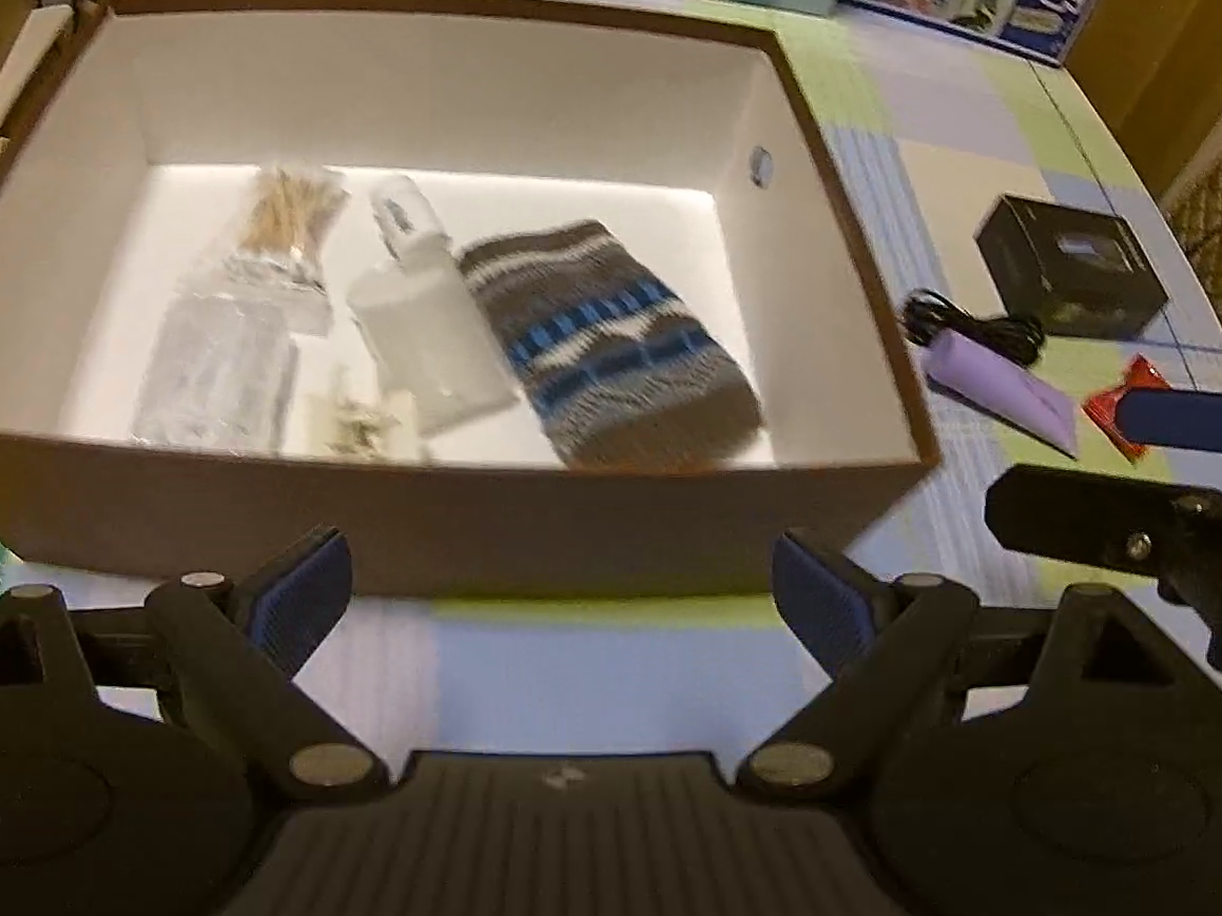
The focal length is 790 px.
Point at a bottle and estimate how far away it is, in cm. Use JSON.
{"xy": [433, 348], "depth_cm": 35.1}
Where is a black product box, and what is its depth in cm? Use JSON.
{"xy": [1078, 271], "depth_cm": 41.1}
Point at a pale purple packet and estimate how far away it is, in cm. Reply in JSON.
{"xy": [954, 362], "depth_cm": 38.5}
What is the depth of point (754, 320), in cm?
38.6
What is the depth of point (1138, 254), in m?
0.435
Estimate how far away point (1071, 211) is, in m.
0.445
